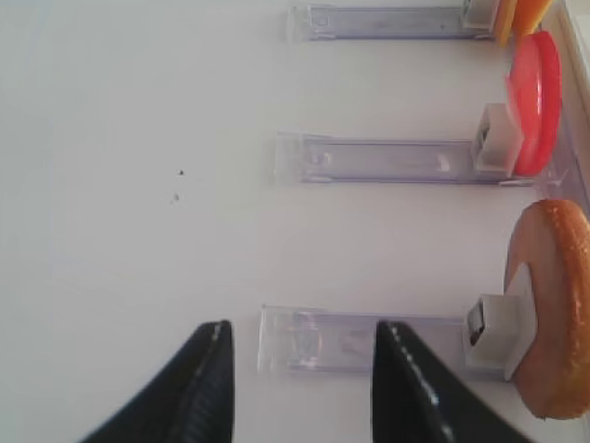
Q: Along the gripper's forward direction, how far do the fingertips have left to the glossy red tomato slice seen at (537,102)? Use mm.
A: Close to 231 mm.
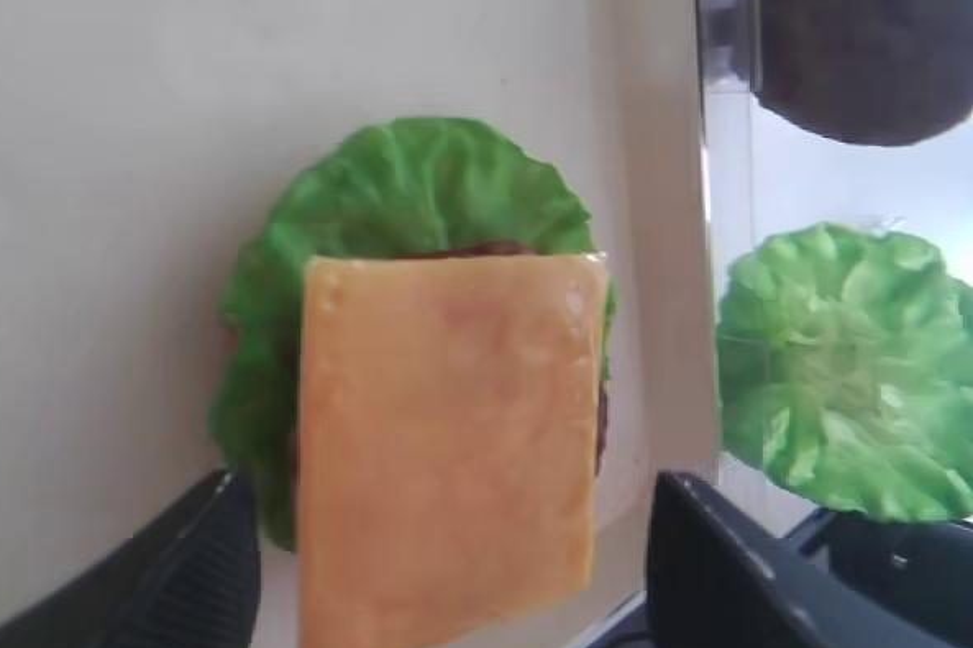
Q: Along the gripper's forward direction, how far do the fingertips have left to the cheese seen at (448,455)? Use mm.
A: Close to 50 mm.
